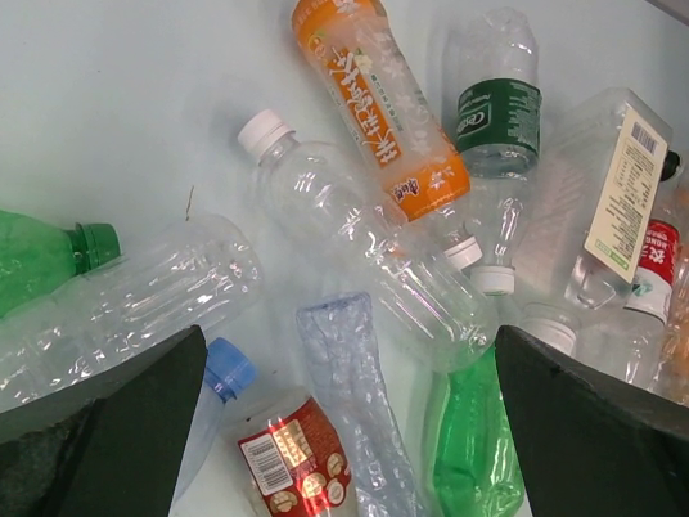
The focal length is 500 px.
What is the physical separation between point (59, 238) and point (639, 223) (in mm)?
386

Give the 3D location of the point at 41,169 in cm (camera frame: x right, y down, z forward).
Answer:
(-17.5, -5.1, 29.3)

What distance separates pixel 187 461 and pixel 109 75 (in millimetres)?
237

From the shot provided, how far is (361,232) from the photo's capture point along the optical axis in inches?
12.43

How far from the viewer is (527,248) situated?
0.366 metres

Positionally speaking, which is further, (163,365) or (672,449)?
(163,365)

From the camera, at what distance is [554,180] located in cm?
38.6

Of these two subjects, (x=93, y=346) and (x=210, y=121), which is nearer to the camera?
(x=93, y=346)

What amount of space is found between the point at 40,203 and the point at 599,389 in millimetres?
302

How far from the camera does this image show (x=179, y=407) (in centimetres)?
13.1

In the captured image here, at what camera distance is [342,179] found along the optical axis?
1.046ft

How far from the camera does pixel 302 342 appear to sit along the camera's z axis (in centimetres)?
33.4

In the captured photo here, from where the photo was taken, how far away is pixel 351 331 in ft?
0.957

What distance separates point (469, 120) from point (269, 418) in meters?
0.259

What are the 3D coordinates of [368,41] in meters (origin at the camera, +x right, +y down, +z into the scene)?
(0.016, -0.140, 0.330)

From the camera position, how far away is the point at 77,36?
0.316 m

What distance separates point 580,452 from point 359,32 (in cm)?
30.4

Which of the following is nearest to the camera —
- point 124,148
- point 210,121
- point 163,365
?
point 163,365

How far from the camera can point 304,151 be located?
317mm

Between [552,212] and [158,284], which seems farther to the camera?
[552,212]

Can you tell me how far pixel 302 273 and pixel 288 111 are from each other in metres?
0.117

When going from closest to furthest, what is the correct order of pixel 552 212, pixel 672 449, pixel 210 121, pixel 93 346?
pixel 672 449 → pixel 93 346 → pixel 210 121 → pixel 552 212

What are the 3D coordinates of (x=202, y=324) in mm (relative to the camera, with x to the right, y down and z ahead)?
(-79, 37, 279)
